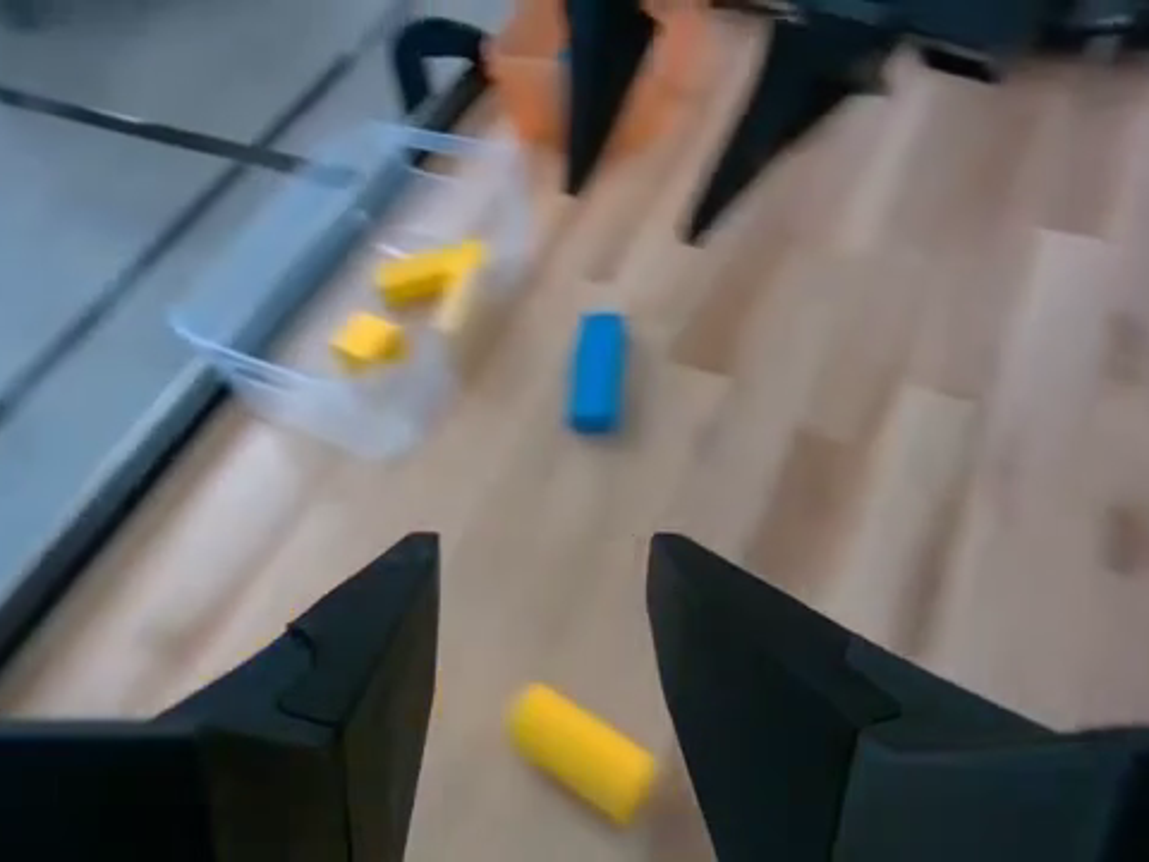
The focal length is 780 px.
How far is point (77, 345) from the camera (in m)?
1.928
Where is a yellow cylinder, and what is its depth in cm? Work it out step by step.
Location: (568, 743)
Edge pixels: (515, 704), (644, 795)
Apparent size = sqrt((644 - 515)^2 + (795 - 704)^2) = 158 px
Physical size: about 6.2 cm
Distance = focal length * physical size / apparent size = 780 * 6.2 / 158 = 30.6 cm
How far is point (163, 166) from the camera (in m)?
2.332
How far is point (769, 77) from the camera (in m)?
0.249
